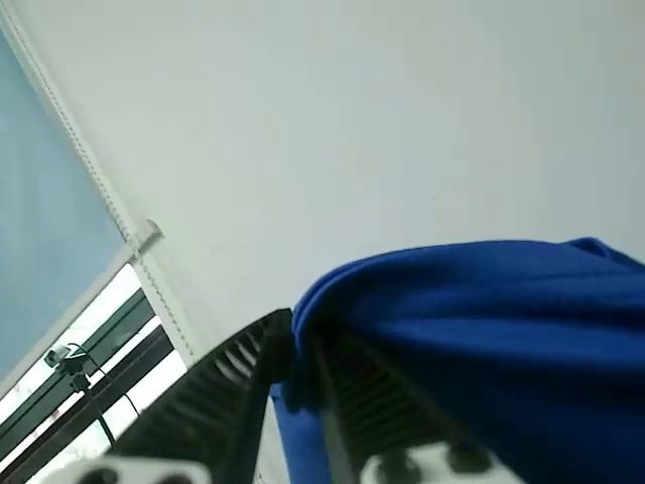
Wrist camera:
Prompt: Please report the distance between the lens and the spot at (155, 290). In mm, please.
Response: It's about 695 millimetres away.

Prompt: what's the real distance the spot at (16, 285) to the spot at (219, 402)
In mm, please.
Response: It comes to 1057 millimetres.

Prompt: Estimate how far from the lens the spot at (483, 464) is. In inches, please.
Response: Estimated at 2.9 inches.

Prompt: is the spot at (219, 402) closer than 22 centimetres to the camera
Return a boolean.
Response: True

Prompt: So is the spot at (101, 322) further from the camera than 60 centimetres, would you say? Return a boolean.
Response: True

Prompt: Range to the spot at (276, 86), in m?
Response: 0.628 metres.

